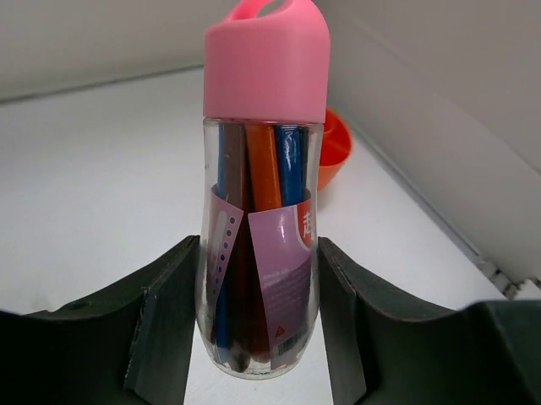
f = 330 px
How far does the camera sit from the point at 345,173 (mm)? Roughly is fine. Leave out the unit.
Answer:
624
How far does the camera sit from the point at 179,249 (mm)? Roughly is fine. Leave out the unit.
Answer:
125
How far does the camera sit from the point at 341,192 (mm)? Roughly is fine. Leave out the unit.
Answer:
592
